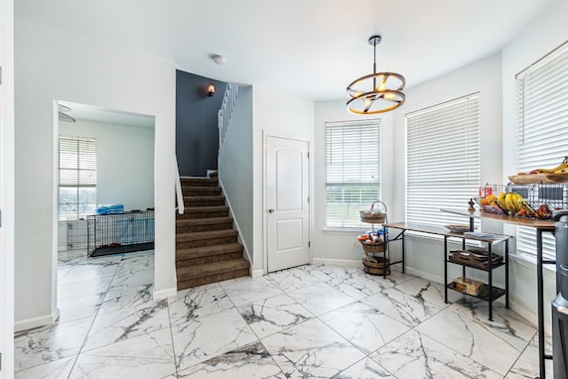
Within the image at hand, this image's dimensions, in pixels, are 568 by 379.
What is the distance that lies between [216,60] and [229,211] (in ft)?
8.43

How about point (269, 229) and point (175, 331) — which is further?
point (269, 229)

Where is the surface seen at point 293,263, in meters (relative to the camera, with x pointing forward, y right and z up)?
(3.94, 0.16, -1.23)

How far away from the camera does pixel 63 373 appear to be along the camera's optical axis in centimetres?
171

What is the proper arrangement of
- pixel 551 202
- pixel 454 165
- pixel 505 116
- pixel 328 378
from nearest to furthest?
pixel 328 378 < pixel 551 202 < pixel 505 116 < pixel 454 165

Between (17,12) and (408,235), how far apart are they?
16.5 ft

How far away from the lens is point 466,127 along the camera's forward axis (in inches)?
118

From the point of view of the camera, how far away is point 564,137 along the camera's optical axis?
193 cm

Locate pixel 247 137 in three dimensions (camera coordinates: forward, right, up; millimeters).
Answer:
(3820, -559, 812)

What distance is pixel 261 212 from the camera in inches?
146

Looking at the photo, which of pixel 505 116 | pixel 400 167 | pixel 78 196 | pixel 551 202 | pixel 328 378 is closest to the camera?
pixel 328 378

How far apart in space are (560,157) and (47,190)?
15.3 ft

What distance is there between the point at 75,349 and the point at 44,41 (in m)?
2.82

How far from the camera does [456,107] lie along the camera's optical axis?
10.2 ft

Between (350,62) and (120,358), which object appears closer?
(120,358)

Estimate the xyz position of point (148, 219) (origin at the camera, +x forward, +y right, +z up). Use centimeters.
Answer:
(548, -302, -69)

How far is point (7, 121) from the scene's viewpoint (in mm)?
1497

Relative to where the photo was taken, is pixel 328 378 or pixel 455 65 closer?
pixel 328 378

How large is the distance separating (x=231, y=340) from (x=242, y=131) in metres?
3.02

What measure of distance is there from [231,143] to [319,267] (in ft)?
9.08

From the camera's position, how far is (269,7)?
2.11 metres

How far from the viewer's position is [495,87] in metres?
2.69

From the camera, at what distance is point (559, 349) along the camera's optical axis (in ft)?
3.96
